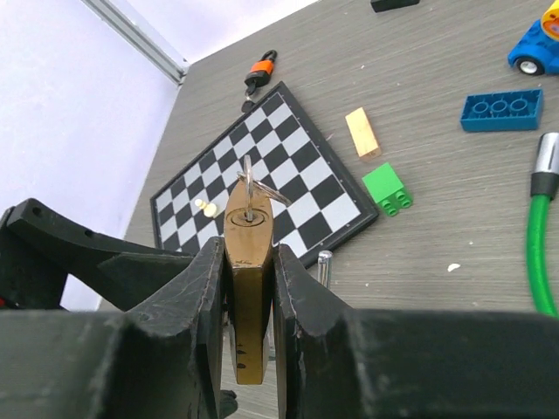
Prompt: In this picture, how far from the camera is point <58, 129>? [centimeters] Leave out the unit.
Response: 70.7

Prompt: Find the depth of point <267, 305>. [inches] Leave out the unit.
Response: 5.0

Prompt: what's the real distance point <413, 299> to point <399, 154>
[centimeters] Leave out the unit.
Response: 16.8

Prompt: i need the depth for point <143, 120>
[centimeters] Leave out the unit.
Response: 86.9

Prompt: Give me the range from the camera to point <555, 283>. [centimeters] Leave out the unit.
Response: 30.1

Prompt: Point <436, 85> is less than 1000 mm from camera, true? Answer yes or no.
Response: Yes

